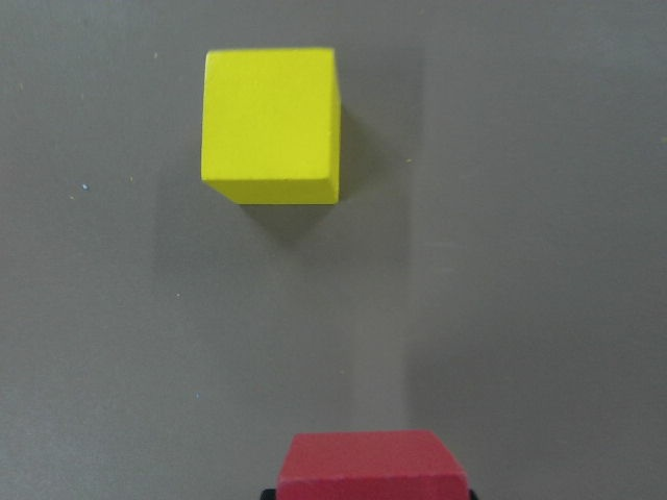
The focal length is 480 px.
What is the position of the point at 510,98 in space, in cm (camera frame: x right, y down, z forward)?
(8.0, -7.0, 22.0)

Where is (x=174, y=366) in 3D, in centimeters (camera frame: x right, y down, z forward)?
(-7.2, 5.2, 21.9)

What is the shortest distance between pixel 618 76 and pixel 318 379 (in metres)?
0.19

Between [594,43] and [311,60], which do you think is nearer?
[311,60]

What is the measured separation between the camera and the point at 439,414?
210 millimetres

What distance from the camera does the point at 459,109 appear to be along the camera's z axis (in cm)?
22.1

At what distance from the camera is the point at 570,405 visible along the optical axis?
0.21 metres

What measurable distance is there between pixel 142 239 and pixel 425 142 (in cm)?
13.8

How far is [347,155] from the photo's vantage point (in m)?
0.22

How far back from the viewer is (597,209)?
213mm

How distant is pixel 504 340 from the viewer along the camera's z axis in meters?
0.21

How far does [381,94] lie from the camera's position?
224 millimetres

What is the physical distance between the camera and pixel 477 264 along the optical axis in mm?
214

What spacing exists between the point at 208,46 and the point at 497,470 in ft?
0.76

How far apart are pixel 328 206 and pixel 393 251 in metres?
0.04

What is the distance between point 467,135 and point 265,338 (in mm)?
129

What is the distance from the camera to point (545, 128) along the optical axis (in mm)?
218

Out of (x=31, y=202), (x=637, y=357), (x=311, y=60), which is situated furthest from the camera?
(x=31, y=202)

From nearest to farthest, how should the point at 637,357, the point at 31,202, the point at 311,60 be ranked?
the point at 311,60, the point at 637,357, the point at 31,202

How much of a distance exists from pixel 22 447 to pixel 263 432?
112mm

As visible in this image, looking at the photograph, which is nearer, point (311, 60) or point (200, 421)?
point (311, 60)

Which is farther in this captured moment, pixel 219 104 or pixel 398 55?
pixel 398 55

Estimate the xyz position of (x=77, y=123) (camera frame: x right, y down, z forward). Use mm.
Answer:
(-123, -62, 232)
